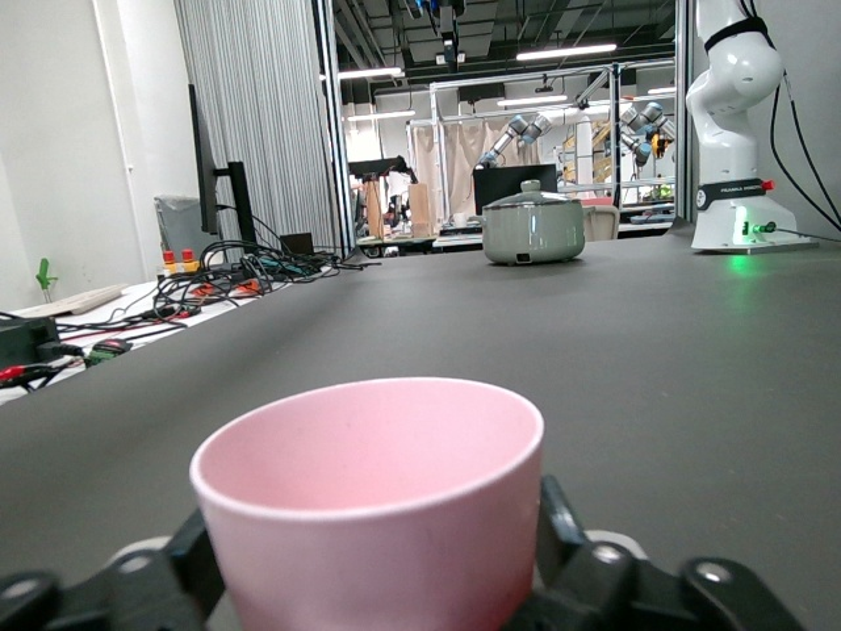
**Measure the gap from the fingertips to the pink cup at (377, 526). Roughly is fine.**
8 centimeters.

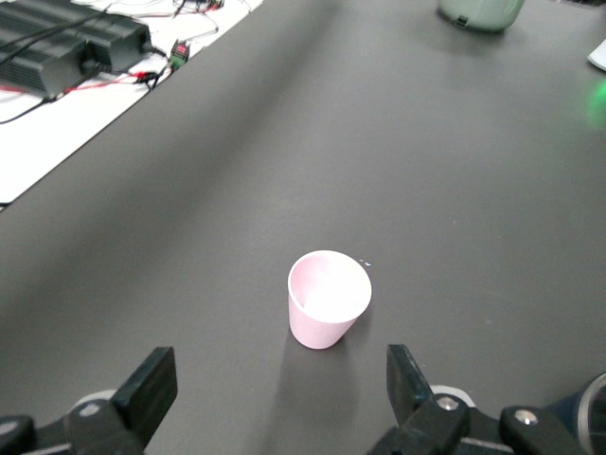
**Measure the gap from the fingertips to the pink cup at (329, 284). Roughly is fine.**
22 centimeters.

